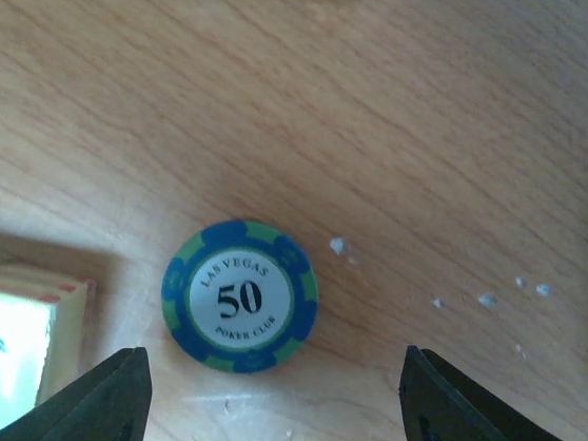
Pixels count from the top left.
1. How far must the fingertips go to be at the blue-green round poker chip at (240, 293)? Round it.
about 2cm
